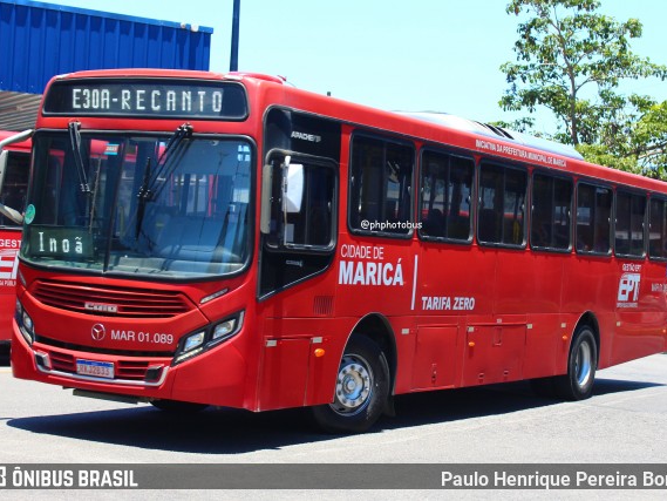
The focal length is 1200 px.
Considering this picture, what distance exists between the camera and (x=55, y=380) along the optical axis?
33.9 ft

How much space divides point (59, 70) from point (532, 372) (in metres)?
13.4

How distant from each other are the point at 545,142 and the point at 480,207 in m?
2.71

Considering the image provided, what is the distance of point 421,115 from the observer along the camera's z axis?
557 inches

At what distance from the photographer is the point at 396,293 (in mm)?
12155

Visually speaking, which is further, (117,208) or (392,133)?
(392,133)

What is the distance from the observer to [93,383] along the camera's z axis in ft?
33.1

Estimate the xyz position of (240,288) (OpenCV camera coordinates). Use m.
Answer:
(-0.77, 0.31, 9.95)

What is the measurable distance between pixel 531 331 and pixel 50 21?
45.2 ft

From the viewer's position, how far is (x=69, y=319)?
402 inches

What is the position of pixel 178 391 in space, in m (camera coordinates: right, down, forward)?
(-1.27, 1.15, 9.85)

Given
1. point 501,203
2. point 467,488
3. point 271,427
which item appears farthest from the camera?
point 501,203

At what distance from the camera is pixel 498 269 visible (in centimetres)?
1418

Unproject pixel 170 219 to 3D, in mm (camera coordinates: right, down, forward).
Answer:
(-1357, -254, 10025)

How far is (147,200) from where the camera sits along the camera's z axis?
33.0ft

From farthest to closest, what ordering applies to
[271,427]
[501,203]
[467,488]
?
[501,203]
[271,427]
[467,488]

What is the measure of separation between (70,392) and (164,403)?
1927 mm

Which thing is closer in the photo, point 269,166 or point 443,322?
point 269,166

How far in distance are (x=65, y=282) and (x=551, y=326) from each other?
24.3ft

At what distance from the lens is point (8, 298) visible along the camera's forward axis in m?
16.3

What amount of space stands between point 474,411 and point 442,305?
6.98 ft

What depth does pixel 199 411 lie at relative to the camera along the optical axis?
12869mm
